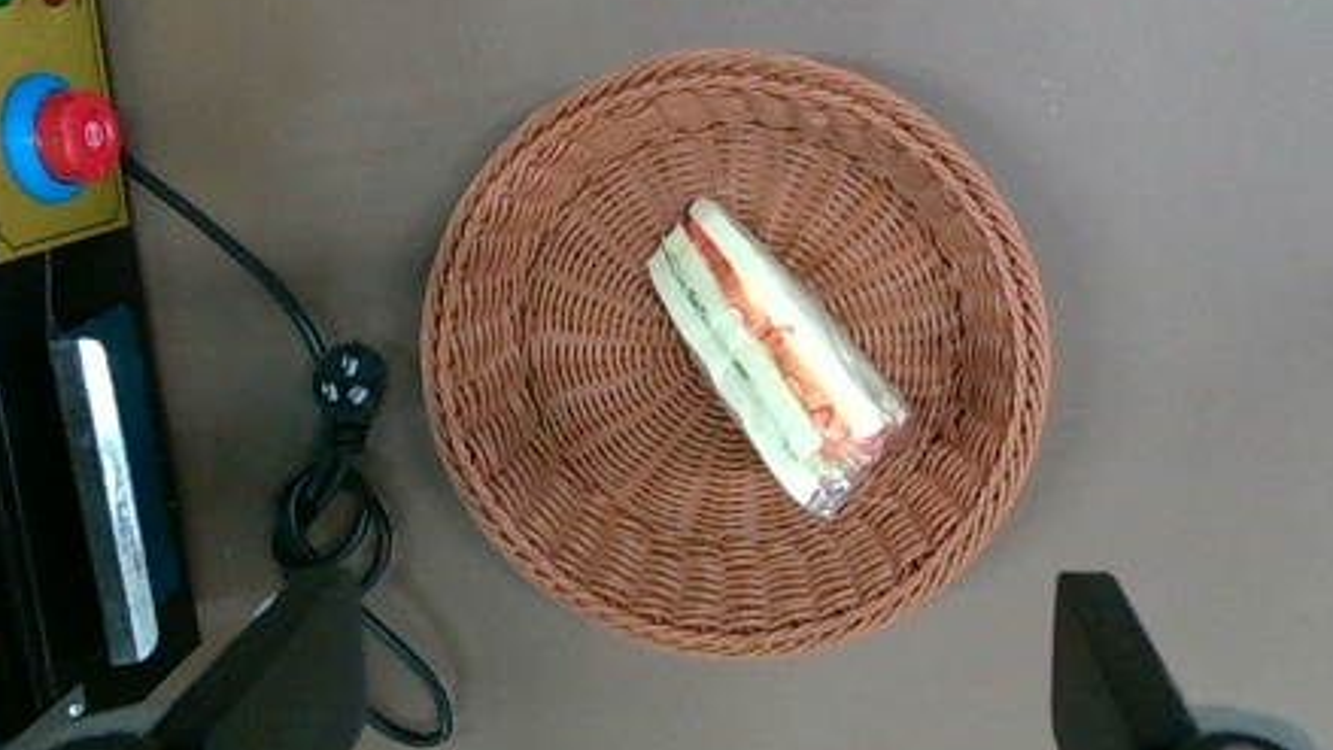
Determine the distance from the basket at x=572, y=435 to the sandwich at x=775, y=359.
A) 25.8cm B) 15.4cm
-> B) 15.4cm
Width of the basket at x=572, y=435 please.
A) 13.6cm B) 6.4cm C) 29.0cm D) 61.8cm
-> C) 29.0cm
